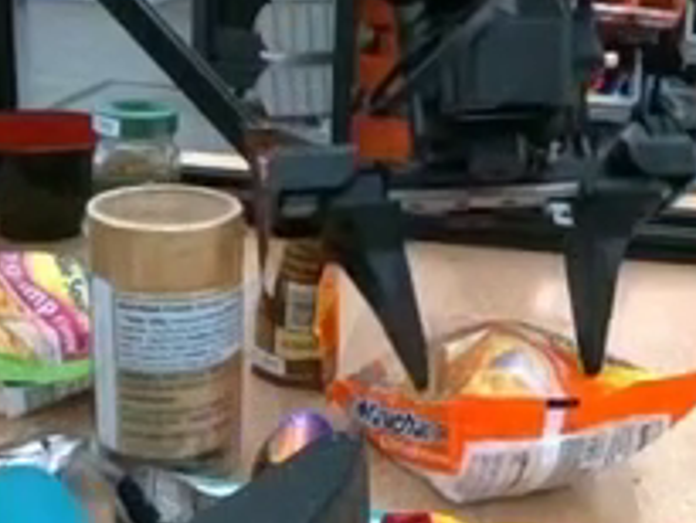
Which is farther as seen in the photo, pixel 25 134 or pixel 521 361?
pixel 25 134

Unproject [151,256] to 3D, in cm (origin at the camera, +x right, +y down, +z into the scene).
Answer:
(-7.0, -0.2, 41.0)

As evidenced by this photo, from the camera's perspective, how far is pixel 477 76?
0.40 meters

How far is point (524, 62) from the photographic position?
404 mm

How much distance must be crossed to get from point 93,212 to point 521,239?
1.315ft

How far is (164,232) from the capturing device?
407mm

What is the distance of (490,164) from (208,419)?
152 millimetres

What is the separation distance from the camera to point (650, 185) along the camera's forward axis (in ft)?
1.47

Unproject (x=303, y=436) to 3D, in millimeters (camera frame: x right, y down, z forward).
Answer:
(-16, 71, 448)

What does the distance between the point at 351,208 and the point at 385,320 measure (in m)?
0.05

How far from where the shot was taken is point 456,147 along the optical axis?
443 millimetres

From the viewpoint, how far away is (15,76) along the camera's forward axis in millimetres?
796

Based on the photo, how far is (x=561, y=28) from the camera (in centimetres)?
40.2

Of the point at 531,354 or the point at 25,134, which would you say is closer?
the point at 531,354

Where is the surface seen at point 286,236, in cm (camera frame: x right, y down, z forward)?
(-2.4, -1.1, 47.7)

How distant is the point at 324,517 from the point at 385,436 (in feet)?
1.15

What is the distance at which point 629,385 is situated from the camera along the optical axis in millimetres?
425

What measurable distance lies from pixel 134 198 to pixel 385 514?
15.9 centimetres

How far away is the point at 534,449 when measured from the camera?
41.0 centimetres

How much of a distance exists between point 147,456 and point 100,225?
0.09 m

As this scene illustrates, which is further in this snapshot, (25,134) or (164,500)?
(25,134)
